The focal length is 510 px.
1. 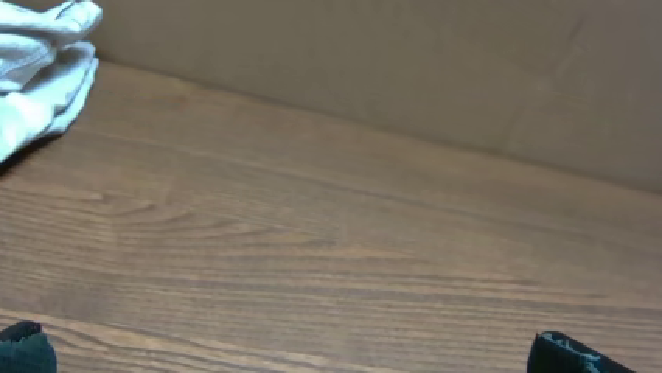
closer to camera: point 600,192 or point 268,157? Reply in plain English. Point 600,192 and point 268,157 differ in depth, and the closer of them is point 268,157.
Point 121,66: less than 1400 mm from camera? Yep
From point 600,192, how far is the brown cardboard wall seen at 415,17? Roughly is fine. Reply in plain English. In the real scene, point 600,192 and the brown cardboard wall seen at 415,17 are separated by 343 mm, point to point.
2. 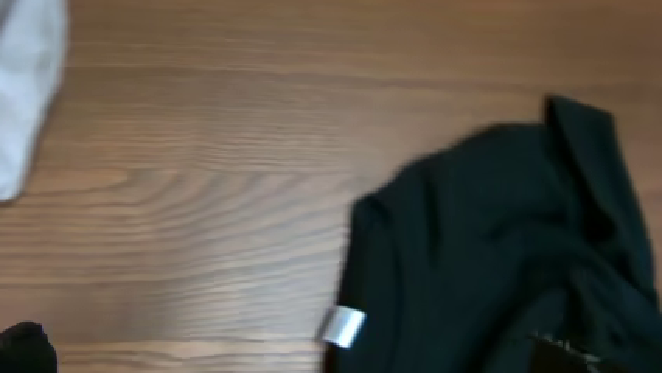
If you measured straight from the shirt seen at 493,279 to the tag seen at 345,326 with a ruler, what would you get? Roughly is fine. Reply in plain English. The distance separating the shirt seen at 493,279 and the tag seen at 345,326 is roughly 132 mm.
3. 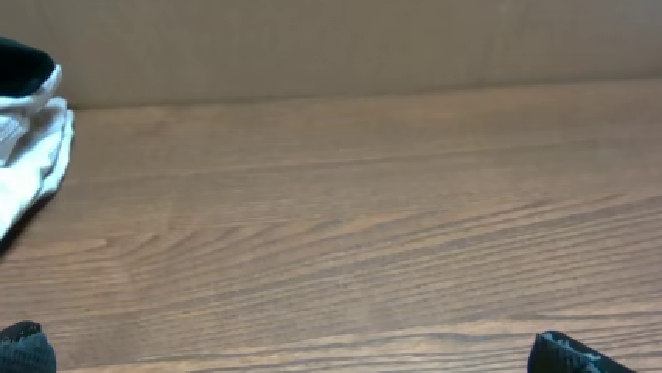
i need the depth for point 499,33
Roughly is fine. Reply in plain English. Point 499,33 is at a depth of 630 mm.
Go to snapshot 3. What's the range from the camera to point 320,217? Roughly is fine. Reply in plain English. Looking through the camera, point 320,217 is about 418 mm away.
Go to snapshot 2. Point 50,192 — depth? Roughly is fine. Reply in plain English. Measured from the camera, point 50,192 is 348 mm away.
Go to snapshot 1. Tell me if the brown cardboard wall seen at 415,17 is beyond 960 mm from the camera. Nope
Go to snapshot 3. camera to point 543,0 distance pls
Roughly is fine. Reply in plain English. From where the picture was taken, point 543,0 is about 617 mm away.
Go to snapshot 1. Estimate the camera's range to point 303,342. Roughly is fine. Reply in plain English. The camera's distance to point 303,342 comes out to 317 mm.
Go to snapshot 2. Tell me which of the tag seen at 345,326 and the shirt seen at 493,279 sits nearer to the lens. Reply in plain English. Out of the tag seen at 345,326 and the shirt seen at 493,279, closest to the camera is the tag.
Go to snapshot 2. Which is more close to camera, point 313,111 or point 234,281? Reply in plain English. When point 313,111 and point 234,281 are compared by distance to the camera, the closer is point 234,281.
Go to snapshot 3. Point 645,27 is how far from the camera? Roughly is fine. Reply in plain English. Point 645,27 is at a depth of 671 mm.
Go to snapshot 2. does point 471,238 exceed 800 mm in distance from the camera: Nope
